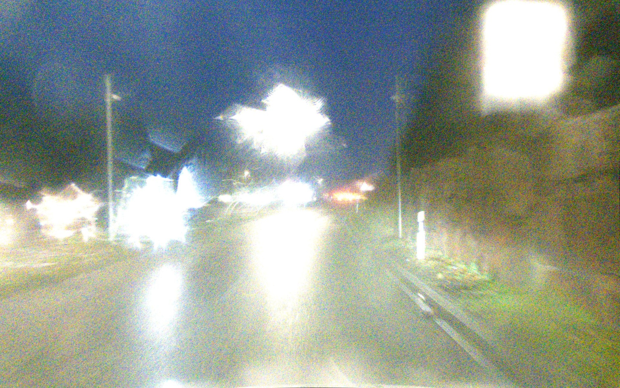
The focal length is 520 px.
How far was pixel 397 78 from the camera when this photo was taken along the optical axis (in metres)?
16.1

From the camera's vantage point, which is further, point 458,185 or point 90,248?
point 90,248

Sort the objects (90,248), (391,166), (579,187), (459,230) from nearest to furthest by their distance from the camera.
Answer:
1. (579,187)
2. (459,230)
3. (90,248)
4. (391,166)

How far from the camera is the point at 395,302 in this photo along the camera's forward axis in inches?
301

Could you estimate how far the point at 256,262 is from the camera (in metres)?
12.1

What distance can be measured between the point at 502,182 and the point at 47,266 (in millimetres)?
8499

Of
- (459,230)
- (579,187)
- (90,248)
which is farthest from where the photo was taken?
(90,248)

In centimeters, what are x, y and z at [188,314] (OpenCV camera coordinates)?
(-168, 156, 690)

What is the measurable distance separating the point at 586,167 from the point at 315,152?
47577mm

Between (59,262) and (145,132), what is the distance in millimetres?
49843

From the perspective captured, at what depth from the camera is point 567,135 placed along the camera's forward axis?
20.6ft

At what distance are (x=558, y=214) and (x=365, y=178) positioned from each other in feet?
153

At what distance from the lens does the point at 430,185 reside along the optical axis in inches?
544

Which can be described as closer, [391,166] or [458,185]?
[458,185]

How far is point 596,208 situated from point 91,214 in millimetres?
21517

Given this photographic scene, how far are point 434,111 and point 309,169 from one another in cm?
2247

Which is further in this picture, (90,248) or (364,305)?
(90,248)

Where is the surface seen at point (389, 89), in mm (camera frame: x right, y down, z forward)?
(2321, -2991, 16173)

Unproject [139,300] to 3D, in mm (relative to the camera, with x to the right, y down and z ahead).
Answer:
(-2611, 1553, 7735)

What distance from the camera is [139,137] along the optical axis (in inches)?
2279

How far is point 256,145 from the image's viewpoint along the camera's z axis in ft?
173

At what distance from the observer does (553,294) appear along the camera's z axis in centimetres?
631

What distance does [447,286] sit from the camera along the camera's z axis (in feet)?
27.8
